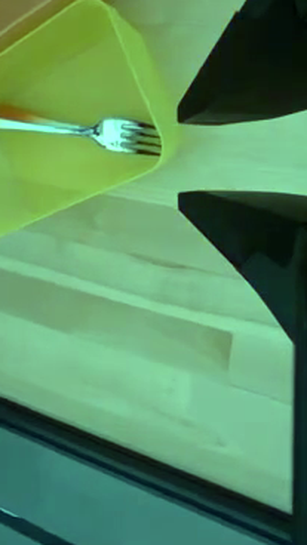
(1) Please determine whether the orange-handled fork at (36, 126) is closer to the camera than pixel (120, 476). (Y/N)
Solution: Y
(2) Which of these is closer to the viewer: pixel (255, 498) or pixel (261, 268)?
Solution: Closer: pixel (261, 268)
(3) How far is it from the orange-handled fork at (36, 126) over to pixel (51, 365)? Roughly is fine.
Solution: Close to 24 cm.
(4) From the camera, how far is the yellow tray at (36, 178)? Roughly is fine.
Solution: It's 43 cm away.
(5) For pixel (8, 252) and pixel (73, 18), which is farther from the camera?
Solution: Pixel (8, 252) is the more distant one.
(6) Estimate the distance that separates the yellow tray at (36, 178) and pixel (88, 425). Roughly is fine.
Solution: Somewhere around 25 cm.
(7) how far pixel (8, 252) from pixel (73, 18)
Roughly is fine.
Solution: ~24 cm
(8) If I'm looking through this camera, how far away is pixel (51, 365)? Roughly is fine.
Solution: Approximately 49 cm.
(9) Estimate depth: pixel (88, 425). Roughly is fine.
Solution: 49 cm or so.
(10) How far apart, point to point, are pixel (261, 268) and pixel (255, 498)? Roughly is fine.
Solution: 43 cm
